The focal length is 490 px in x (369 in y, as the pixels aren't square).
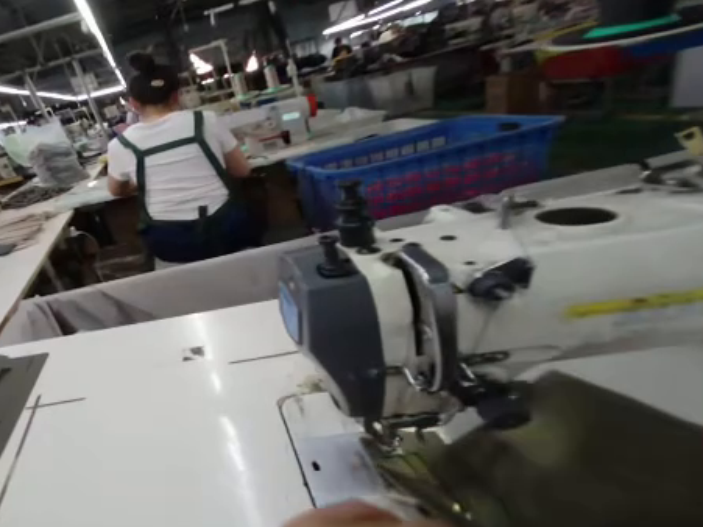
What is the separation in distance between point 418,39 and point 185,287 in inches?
290.45

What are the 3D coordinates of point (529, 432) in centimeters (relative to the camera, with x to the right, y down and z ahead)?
(10.2, 14.0, 36.6)

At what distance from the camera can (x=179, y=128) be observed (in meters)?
1.419

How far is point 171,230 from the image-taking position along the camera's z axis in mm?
1552

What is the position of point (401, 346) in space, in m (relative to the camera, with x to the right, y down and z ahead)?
(0.023, 0.057, 0.278)

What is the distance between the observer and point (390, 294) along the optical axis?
0.856ft

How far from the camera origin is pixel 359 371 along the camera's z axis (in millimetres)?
280

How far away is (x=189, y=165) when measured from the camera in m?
1.446

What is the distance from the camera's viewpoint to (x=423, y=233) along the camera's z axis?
0.298m

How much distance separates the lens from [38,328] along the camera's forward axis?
0.803 metres

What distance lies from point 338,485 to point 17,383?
38.5 centimetres

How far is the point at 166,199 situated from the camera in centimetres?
145.2

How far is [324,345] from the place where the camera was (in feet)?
0.875

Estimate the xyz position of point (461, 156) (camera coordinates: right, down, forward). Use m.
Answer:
(0.280, -0.401, 1.664)
